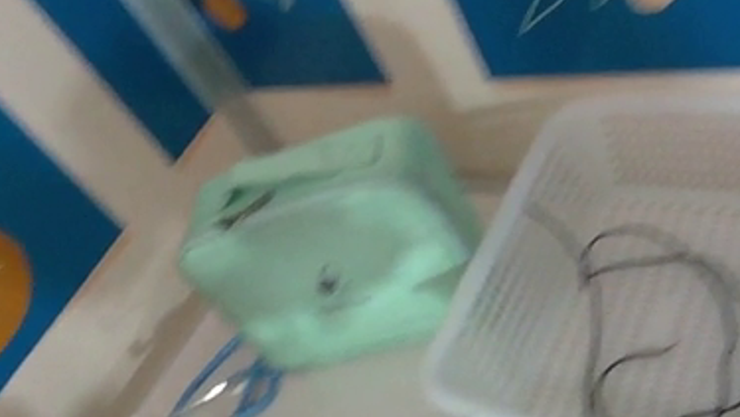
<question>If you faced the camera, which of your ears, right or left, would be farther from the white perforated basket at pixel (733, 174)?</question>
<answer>Right</answer>
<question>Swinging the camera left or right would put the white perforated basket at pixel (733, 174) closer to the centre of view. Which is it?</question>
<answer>Right</answer>
